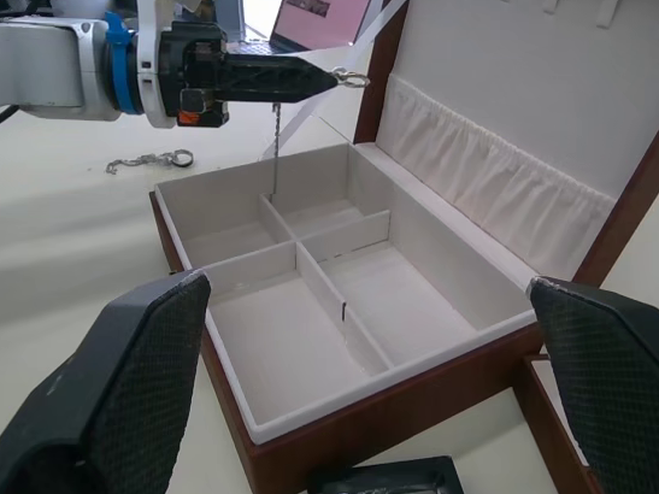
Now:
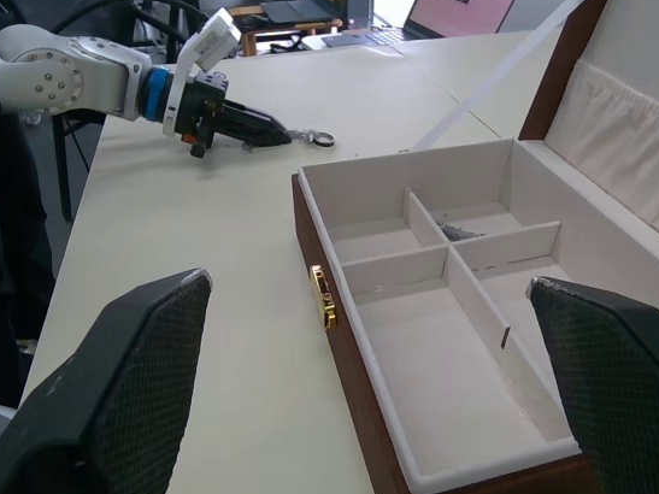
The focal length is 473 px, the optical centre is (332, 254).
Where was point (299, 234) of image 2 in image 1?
[163, 245]
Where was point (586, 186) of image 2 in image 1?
[406, 178]
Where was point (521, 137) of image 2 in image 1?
[355, 141]
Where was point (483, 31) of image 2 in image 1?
[341, 42]
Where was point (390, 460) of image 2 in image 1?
[237, 421]
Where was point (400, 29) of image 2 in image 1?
[267, 42]
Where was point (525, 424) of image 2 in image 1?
[362, 379]
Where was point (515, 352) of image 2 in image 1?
[351, 322]
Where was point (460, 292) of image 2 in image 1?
[310, 279]
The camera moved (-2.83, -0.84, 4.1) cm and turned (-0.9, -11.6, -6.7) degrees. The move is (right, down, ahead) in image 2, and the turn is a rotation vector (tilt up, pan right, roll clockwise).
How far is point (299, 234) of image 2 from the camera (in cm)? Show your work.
Match in image 1: (163, 245)
Lens distortion: small
Without the rotation = (163, 245) rotated by (0.9, 11.6, 6.7) degrees = (267, 225)
Shift in x = 267 − 299 = -32 px
Pixels from centre = 267 − 332 = -65 px
Depth = (focal length × move right − pixels from centre × move ahead) ÷ shift = (473 × (-2.83) − (-65) × 4.1) ÷ (-32) = (-1338.59 − (-266.5)) ÷ (-32) = -1072.09 ÷ (-32) = 33.5 cm
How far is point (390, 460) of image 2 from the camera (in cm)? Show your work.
Match in image 1: (237, 421)
Lens distortion: small
Without the rotation = (237, 421) rotated by (0.9, 11.6, 6.7) degrees = (316, 403)
Shift in x = 316 − 390 = -74 px
Pixels from centre = 316 − 332 = -16 px
Depth = (focal length × move right − pixels from centre × move ahead) ÷ shift = (473 × (-2.83) − (-16) × 4.1) ÷ (-74) = (-1338.59 − (-65.6)) ÷ (-74) = -1272.99 ÷ (-74) = 17.2 cm
